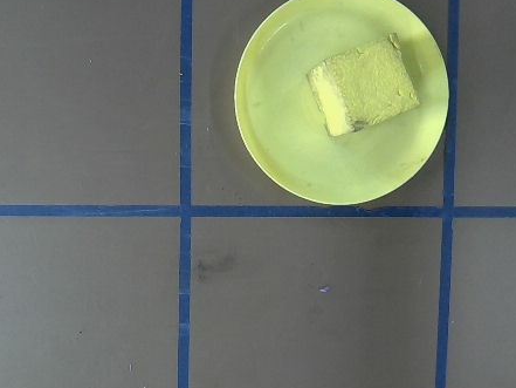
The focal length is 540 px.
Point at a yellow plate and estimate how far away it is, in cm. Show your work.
Position in the image: (353, 168)
Endpoints: (234, 95), (447, 95)
Span in the image = 447 - 234 = 213 px
Actual span ≈ 18.4 cm
Depth = focal length × actual span / span in the image = 540 × 18.4 / 213 = 46.6 cm
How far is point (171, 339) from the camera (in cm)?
48.7
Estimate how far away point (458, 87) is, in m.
0.48
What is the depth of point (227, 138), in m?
0.48
